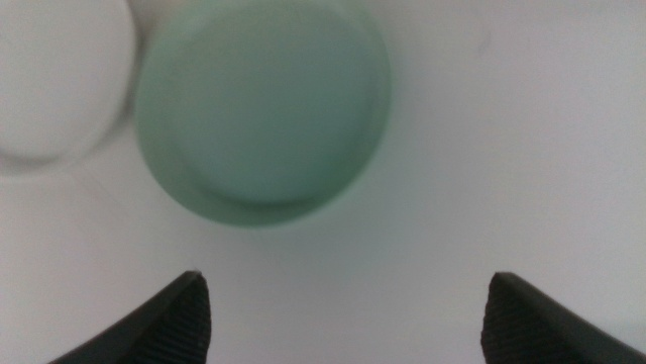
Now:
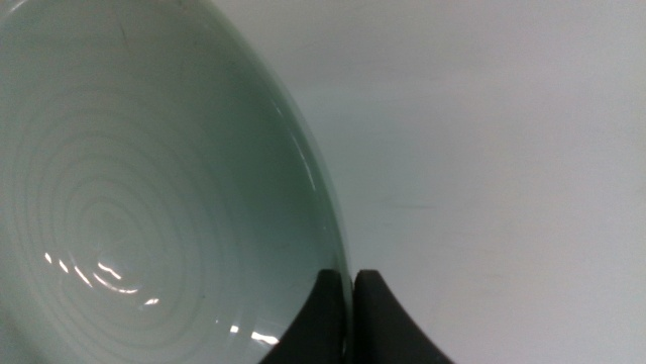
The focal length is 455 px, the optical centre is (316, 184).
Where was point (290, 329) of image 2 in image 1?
on the gripper
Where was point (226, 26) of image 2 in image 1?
out of view
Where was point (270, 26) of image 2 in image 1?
out of view
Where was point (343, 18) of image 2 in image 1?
out of view
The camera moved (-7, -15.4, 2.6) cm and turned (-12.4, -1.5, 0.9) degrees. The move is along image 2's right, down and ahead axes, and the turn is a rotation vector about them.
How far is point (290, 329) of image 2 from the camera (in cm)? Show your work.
Match in image 1: it moves with the camera, so can't triangulate
Depth: about 8.7 cm
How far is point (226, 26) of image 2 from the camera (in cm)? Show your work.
Match in image 1: out of view, so can't triangulate
Depth: about 29.1 cm
